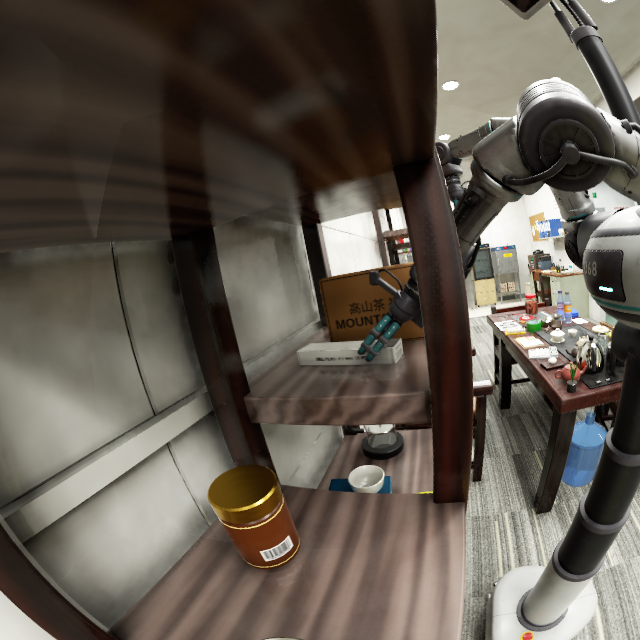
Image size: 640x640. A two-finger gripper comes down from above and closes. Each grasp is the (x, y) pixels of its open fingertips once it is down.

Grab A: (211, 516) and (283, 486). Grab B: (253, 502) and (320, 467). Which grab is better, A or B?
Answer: A

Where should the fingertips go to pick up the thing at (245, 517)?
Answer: [[212, 519], [287, 491]]

